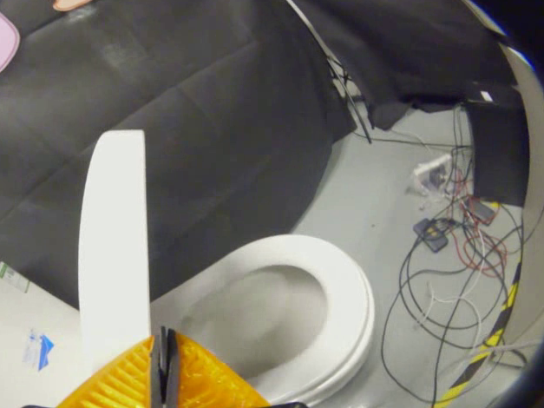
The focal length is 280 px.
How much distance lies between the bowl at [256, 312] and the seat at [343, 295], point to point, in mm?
Approx. 173 millimetres

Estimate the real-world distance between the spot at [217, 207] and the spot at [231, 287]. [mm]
Approx. 386 millimetres

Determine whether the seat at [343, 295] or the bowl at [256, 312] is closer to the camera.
The seat

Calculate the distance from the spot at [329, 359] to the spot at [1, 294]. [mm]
Approx. 483 millimetres

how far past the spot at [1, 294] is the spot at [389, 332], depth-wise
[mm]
Approx. 359 millimetres

